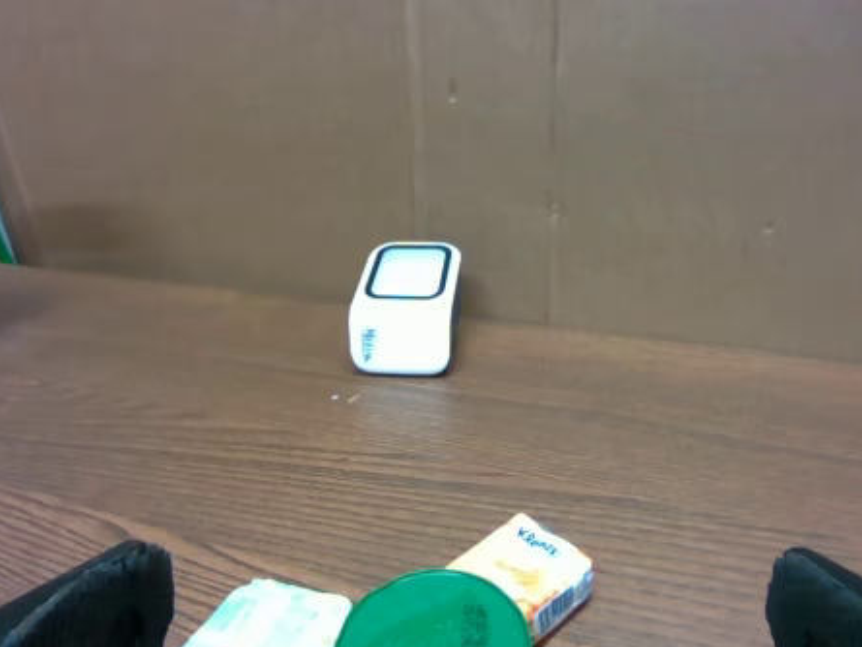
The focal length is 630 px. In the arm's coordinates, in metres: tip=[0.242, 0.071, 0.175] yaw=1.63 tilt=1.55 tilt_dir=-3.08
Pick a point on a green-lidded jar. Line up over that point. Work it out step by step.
Green-lidded jar: at (434, 642)
Where the gripper would land: below the picture
Gap right in the picture ≈ -0.015 m
Gap up in the picture ≈ 0.073 m
Picture right, in the arm's axes = (cos(yaw), sin(yaw)) = (cos(1.63), sin(1.63)) = (-0.059, 0.998)
Picture up, in the arm's axes = (-sin(yaw), cos(yaw)) = (-0.998, -0.059)
Move = gap right × picture right + gap up × picture up = -0.015 × (-0.059, 0.998) + 0.073 × (-0.998, -0.059) = (-0.072, -0.019) m
Goal = tip + move = (0.242, 0.071) + (-0.072, -0.019) = (0.170, 0.052) m
Distance to move = √((-0.072)² + (-0.019)²) = 0.074 m
Lined up already (within 0.02 m)? 0.074 ≥ 0.02, so no
